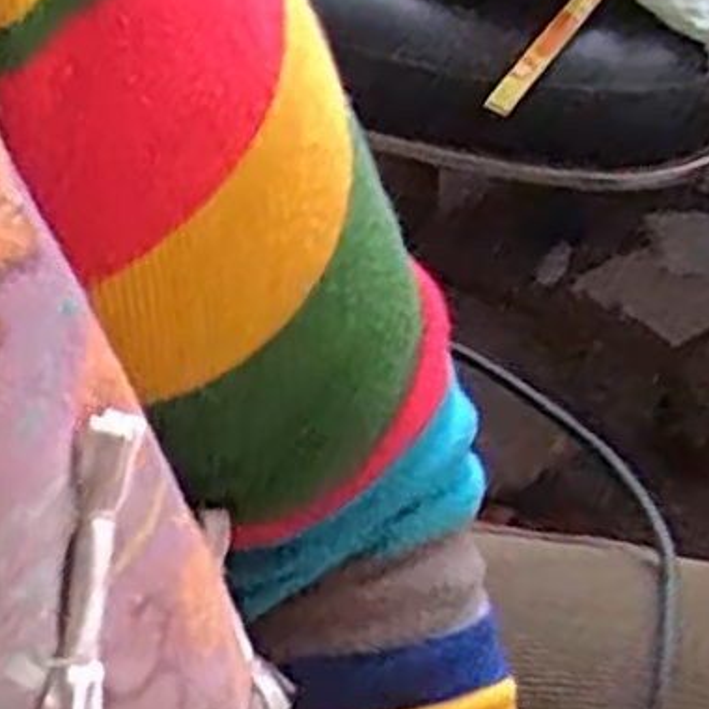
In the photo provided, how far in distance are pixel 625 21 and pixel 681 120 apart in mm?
61

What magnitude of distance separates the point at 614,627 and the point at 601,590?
0.52 inches

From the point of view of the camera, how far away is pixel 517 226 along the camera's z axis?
112.2cm

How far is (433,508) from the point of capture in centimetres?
27.2

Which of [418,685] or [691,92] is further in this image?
[691,92]

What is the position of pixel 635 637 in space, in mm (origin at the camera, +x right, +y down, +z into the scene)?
(80, 80, 375)

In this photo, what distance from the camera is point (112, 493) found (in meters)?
0.169

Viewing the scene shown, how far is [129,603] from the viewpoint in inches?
6.99

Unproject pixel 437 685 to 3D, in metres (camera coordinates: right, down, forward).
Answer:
(0.017, 0.068, 0.271)

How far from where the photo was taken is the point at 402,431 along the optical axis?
26.4cm

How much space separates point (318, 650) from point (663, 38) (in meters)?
0.491

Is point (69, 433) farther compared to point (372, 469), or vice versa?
point (372, 469)

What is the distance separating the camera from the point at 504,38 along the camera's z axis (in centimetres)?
67.0

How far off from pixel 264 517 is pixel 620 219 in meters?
0.876

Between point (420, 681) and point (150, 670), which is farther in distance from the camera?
point (420, 681)

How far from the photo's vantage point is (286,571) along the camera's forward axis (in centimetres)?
25.7

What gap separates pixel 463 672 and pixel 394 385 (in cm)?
6.4

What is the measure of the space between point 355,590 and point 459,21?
475mm

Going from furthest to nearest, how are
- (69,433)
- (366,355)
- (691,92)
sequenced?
(691,92)
(366,355)
(69,433)

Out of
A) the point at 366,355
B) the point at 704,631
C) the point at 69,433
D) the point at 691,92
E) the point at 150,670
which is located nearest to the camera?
the point at 69,433

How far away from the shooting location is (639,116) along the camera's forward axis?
0.676 metres

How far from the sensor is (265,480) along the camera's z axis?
246 mm

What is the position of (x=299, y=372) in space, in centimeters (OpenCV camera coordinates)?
(-1.0, 0.3, 23.8)
